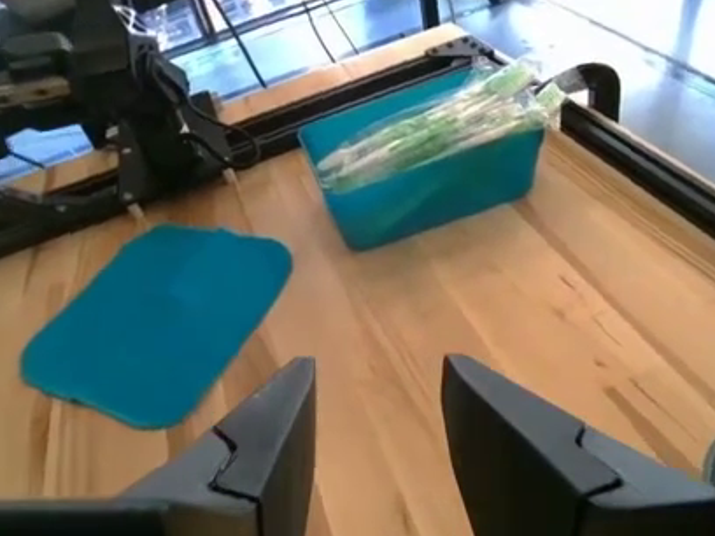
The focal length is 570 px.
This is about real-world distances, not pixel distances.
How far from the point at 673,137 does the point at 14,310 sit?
6.714 feet

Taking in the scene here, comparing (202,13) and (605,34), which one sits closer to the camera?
(605,34)

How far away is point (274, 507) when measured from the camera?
0.213 ft

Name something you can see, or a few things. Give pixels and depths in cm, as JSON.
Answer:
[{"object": "lid", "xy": [156, 314], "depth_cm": 46.9}]

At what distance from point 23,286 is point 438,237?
0.40 metres

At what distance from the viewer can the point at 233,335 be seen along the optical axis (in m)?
0.43

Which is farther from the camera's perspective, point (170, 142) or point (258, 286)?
point (170, 142)

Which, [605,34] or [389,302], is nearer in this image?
[389,302]

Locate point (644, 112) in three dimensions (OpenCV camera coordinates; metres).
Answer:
(1.027, -0.557, 2.088)

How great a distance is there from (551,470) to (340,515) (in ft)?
0.91

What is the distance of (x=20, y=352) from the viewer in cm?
46.9

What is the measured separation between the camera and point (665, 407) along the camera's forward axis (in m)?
0.33

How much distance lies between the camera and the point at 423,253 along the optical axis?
0.46 meters

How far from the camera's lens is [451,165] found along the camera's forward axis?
0.45m

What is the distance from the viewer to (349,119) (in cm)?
51.6

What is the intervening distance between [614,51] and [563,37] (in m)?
0.28

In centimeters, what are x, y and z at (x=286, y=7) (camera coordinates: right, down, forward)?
(-43.1, -156.5, 342.6)

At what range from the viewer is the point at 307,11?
11.128ft
